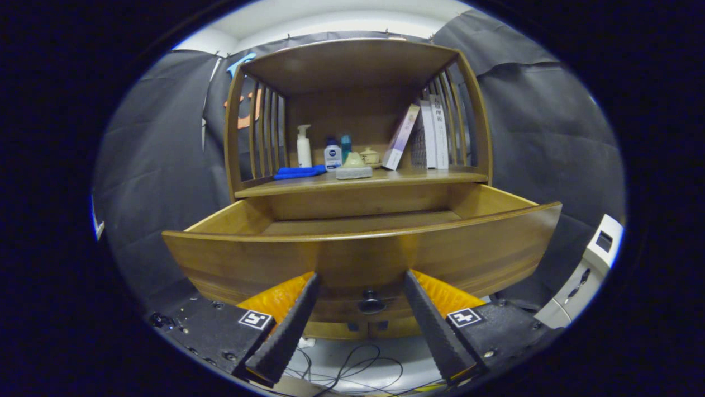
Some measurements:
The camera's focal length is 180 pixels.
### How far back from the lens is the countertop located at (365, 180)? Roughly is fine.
It's about 33 cm away.

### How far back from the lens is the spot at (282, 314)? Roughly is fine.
It's about 8 cm away.

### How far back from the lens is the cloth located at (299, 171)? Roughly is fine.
It's about 52 cm away.

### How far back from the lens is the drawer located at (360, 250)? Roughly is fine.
It's about 13 cm away.

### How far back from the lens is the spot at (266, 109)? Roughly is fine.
It's about 47 cm away.

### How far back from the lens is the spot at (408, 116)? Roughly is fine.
It's about 44 cm away.

